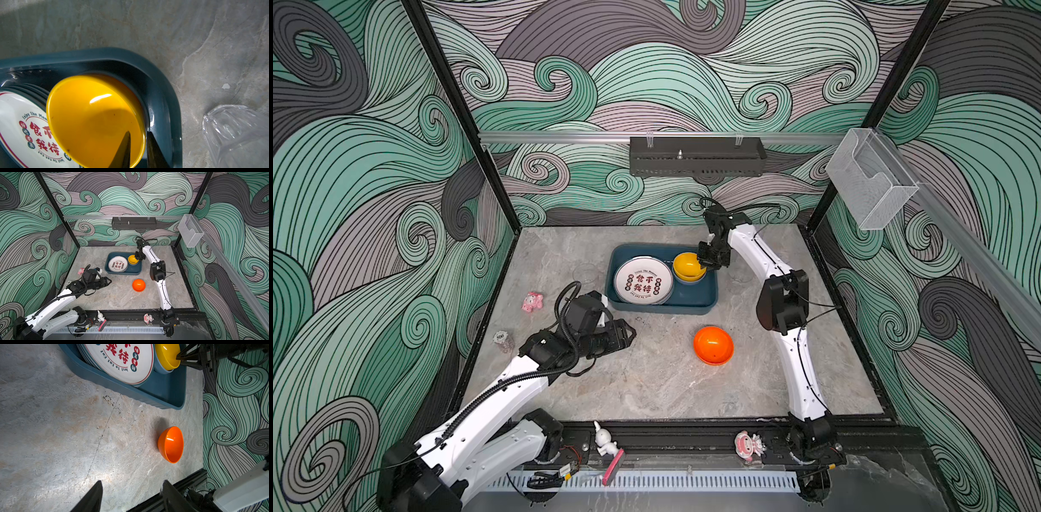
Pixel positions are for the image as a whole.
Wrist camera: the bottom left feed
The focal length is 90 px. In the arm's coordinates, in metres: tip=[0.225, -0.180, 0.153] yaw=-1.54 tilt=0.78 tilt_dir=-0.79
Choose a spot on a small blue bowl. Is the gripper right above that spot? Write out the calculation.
Small blue bowl: pixel (158, 367)
Spot straight below the gripper: (93, 456)
Offset right in the picture ≈ 0.177 m
Offset up in the picture ≈ 0.238 m
Picture right, in the arm's axes = (cos(yaw), sin(yaw)) = (cos(-1.54), sin(-1.54)) = (0.031, -1.000)
Picture up, in the arm's axes = (-sin(yaw), cos(yaw)) = (1.000, 0.031)
Move = offset right · picture right + offset up · picture up = 0.177 · (0.031, -1.000) + 0.238 · (1.000, 0.031) = (0.243, -0.170) m
New position = tip + move = (0.225, -0.180) + (0.243, -0.170) = (0.468, -0.350) m
Distance to move = √(0.243² + (-0.170)²) = 0.297 m
Lined up (within 0.02 m)? 0.297 ≥ 0.02, so no
